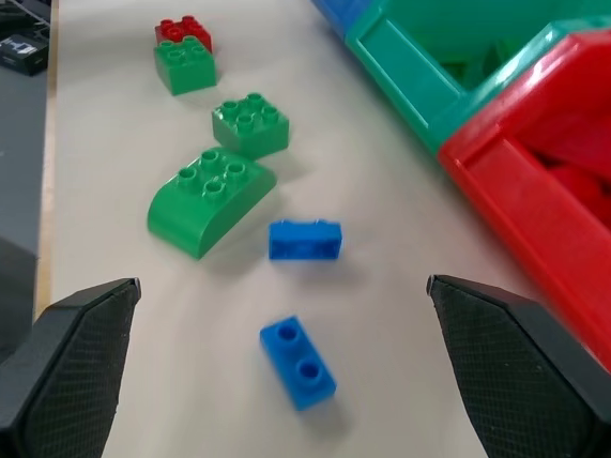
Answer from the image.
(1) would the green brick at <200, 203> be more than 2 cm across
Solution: Yes
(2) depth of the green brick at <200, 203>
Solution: Roughly 187 mm from the viewpoint.
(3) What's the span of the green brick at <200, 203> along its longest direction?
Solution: I make the green brick at <200, 203> about 53 mm.
